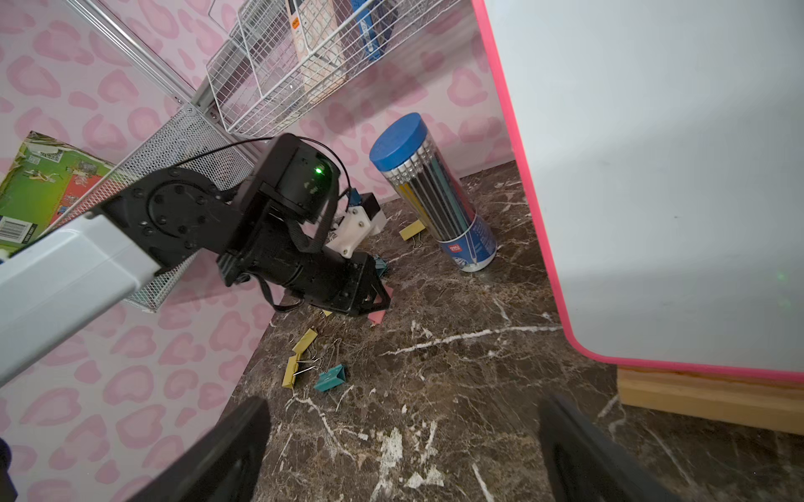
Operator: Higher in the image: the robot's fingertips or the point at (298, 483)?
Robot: the robot's fingertips
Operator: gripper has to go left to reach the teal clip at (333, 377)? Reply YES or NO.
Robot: YES
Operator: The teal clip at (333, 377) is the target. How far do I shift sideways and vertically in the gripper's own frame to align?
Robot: 10.3 cm to the left, 26.6 cm down
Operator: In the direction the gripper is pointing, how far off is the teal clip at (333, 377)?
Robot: 24.2 cm
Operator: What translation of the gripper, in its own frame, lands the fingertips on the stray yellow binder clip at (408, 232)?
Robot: 1.5 cm to the right, 12.0 cm down, 42.9 cm forward
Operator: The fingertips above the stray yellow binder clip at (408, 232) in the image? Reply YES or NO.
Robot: NO
